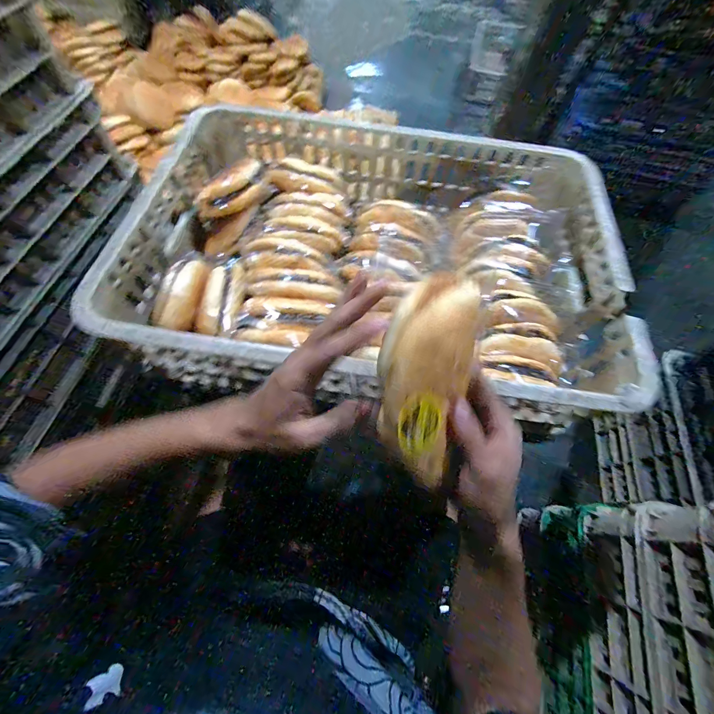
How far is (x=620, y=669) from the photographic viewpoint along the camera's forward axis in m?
0.479

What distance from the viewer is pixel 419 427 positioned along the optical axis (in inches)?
8.54

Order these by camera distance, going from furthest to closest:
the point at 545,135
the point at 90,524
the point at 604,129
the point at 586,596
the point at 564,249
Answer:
the point at 586,596 → the point at 564,249 → the point at 545,135 → the point at 604,129 → the point at 90,524

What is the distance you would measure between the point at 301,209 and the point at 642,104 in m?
0.443

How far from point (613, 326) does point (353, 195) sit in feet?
1.474

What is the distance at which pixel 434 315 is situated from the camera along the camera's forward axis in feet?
0.700

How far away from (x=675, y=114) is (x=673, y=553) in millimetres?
567

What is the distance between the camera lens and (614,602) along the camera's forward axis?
519 millimetres

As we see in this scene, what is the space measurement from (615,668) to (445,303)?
2.175 ft

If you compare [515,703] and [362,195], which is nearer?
[515,703]

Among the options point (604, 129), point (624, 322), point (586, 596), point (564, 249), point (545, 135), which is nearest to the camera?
point (624, 322)

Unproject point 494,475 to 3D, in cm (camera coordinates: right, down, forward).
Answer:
(9.7, 8.4, 22.5)

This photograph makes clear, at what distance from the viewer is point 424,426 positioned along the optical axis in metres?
0.218

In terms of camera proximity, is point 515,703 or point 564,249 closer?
point 515,703

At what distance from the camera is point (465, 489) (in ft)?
0.779

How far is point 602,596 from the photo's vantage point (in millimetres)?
545

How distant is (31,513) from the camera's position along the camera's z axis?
9.31 inches

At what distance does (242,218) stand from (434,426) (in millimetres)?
456

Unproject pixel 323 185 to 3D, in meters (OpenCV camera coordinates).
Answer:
(-0.058, -0.295, 0.551)

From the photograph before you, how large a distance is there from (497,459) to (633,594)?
51.0cm

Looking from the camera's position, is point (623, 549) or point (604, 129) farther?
point (623, 549)

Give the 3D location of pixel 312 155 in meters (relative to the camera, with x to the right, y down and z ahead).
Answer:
(-0.075, -0.339, 0.539)

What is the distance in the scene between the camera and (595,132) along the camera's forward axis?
425 mm
